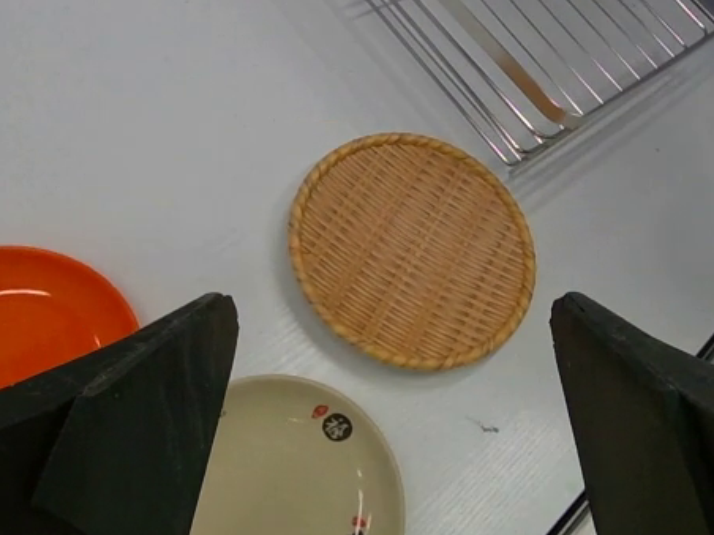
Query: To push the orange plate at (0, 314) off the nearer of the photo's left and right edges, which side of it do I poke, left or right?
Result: right
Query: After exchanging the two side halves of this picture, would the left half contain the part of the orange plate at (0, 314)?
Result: no
